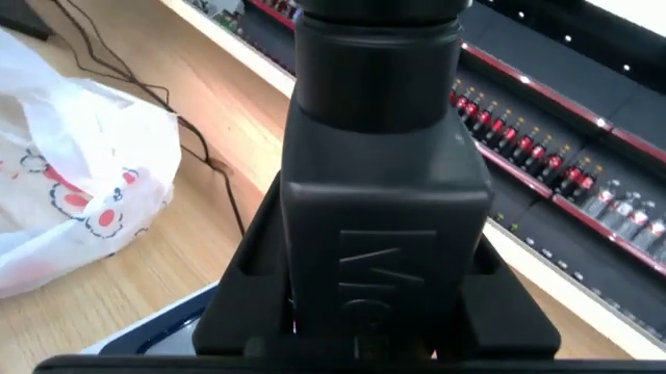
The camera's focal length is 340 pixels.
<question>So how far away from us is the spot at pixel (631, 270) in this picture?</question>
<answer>About 1616 mm from the camera.</answer>
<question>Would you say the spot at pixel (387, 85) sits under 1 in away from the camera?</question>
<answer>No</answer>
